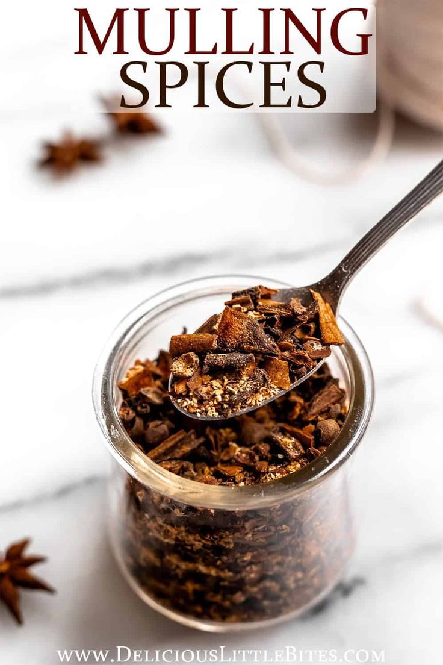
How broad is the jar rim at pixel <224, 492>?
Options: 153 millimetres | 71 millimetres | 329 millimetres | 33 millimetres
71 millimetres
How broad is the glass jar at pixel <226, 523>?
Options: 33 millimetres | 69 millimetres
69 millimetres
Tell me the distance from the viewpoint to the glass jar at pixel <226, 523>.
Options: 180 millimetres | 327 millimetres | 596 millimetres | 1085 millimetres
327 millimetres
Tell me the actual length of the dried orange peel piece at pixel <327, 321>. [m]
0.016 metres
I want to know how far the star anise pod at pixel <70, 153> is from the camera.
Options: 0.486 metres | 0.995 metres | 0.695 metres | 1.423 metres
0.486 metres
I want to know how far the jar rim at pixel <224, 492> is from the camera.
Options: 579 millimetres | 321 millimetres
321 millimetres
